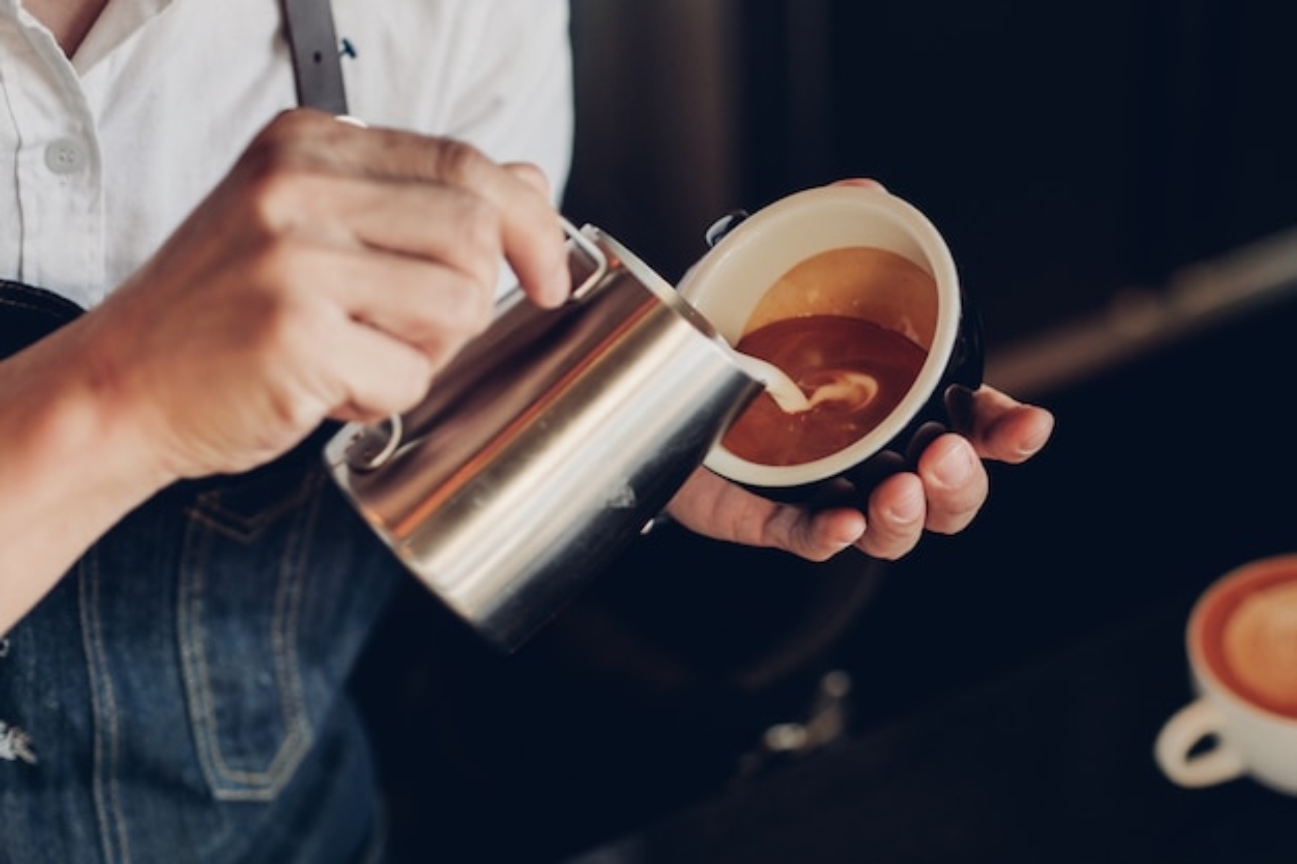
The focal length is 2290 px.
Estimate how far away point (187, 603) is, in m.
0.751
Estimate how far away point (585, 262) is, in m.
0.584
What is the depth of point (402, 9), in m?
0.717
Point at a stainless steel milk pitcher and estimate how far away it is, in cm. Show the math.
Location: (545, 442)
Edges: (409, 566), (690, 309)
Size in the image = sqrt((690 - 409)^2 + (566 - 309)^2) = 381 px
Real size ≈ 9.8 cm
Distance = focal length * real size / size in the image = 2290 * 9.8 / 381 = 58.9 cm
